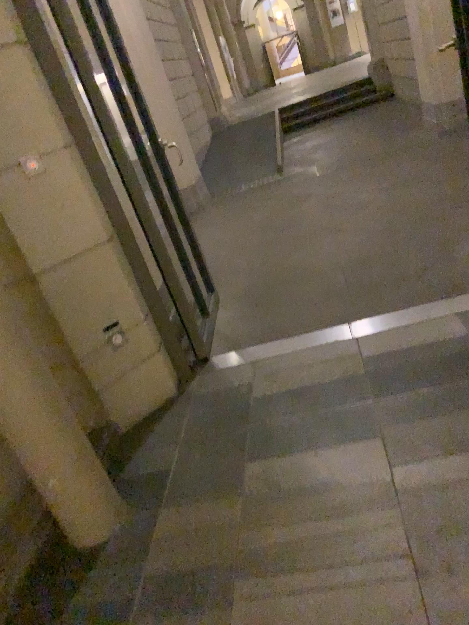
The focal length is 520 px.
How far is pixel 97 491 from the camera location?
5.82 feet

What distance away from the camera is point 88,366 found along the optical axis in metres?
2.25

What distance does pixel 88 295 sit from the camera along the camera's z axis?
220cm

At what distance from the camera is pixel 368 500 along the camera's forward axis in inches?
62.6

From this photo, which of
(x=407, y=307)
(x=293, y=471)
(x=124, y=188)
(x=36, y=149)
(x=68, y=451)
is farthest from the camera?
(x=407, y=307)

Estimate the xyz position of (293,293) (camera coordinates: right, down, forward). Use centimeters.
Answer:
(37, -8, 317)

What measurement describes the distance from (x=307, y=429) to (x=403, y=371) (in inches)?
18.8

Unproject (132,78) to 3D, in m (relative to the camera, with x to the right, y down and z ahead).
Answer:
(-0.58, -1.30, 2.95)

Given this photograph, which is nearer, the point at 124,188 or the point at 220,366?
the point at 124,188

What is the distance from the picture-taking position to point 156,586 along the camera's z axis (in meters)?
1.56

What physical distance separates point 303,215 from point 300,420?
116 inches

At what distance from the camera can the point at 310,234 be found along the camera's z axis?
4.10 metres

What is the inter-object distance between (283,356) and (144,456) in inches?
32.3

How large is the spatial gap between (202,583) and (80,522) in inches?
19.5

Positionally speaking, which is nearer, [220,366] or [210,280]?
[220,366]

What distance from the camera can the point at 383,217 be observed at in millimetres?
3873

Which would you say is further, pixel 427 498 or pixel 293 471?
pixel 293 471

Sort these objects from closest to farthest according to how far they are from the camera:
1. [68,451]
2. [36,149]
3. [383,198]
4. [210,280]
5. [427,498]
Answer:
[427,498], [68,451], [36,149], [210,280], [383,198]

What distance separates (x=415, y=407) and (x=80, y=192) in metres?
1.56

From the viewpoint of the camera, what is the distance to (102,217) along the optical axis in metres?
2.24

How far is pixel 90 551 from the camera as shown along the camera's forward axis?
175 centimetres

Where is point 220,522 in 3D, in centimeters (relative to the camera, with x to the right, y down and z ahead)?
(-4, 71, 170)

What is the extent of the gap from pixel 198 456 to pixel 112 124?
151 centimetres
